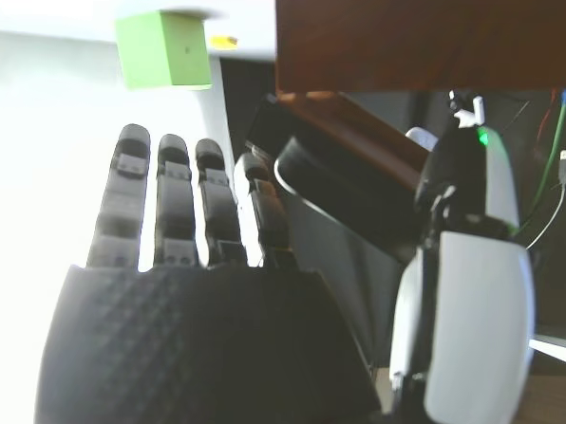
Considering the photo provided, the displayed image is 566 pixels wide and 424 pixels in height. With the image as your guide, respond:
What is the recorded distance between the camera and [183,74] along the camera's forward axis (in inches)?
12.42

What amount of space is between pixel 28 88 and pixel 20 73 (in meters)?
0.018

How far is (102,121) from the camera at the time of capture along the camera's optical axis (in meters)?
0.478

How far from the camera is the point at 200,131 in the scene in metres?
0.652

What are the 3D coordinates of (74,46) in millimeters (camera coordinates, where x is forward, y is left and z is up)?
(421, 272, 217)

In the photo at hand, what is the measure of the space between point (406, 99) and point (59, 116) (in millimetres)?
712

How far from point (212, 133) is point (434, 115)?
531 mm

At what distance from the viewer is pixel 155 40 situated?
0.968 ft

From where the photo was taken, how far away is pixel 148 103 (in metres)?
0.540

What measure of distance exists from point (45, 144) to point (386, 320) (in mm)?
972

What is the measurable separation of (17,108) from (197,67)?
24.2 centimetres

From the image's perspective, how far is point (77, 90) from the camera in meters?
0.439

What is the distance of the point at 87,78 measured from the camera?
446 millimetres

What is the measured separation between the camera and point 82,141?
45.9cm

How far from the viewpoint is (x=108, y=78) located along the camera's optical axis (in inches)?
18.54

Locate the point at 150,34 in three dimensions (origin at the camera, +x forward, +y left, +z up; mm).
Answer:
(296, 120, 161)

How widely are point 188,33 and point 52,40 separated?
214 mm

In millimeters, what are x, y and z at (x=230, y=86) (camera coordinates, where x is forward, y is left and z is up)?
(723, 117, 277)
